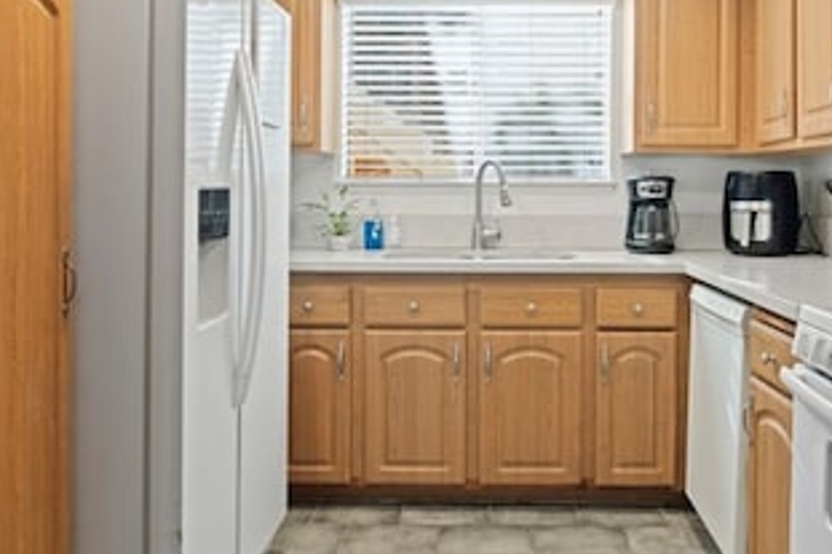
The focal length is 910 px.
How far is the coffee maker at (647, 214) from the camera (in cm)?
378.7
